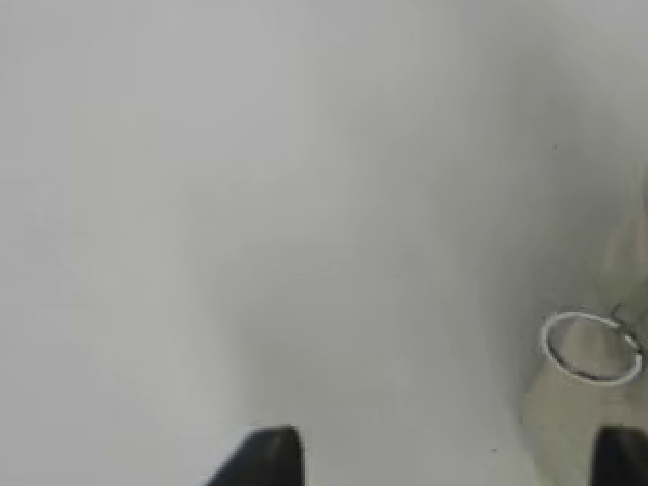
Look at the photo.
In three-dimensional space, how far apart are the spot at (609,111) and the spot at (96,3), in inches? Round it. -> 10
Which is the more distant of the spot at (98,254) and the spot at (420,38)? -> spot at (420,38)
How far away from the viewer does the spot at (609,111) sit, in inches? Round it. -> 19
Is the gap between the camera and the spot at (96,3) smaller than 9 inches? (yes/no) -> No
